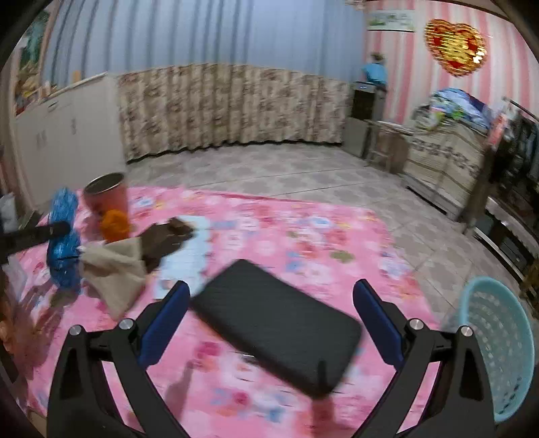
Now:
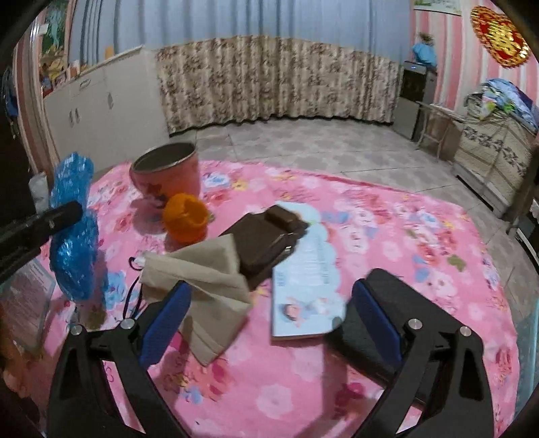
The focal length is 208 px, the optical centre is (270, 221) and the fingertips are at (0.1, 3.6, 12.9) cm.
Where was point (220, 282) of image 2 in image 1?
[128, 263]
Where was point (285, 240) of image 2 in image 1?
[171, 239]
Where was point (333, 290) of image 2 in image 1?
[197, 271]
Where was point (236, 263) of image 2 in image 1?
[140, 253]
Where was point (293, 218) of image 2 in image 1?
[181, 225]
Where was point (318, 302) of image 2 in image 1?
[187, 279]
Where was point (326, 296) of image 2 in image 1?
[193, 275]
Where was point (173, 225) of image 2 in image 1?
[106, 232]
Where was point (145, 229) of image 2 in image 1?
[92, 237]
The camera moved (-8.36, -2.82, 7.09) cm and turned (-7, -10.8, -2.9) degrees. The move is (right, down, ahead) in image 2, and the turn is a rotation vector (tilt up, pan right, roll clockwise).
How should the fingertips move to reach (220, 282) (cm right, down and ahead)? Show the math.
In image 1: (128, 263)
Lens distortion: too large to triangulate
Depth: about 13.2 cm
Right of the camera: about -3.4 cm
Down from the camera: about 4.1 cm
From the fingertips = (right, down, depth) - fingertips = (-3.4, 4.1, 13.2) - (0.1, 3.6, 12.9) = (-3.5, 0.5, 0.3) cm
Between the fingers? maybe
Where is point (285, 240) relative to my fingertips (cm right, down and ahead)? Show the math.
In image 1: (171, 239)
Lens distortion: too large to triangulate
Depth: about 17.0 cm
Right of the camera = (x - centre x) * depth / focal length = (285 - 270) * 17.0 / 208 = 1.2 cm
Down from the camera = (y - centre y) * depth / focal length = (240 - 221) * 17.0 / 208 = 1.6 cm
From the fingertips = (right, down, depth) - fingertips = (1.2, 1.6, 17.0) - (0.1, 3.6, 12.9) = (1.1, -2.0, 4.1) cm
Between the fingers? no
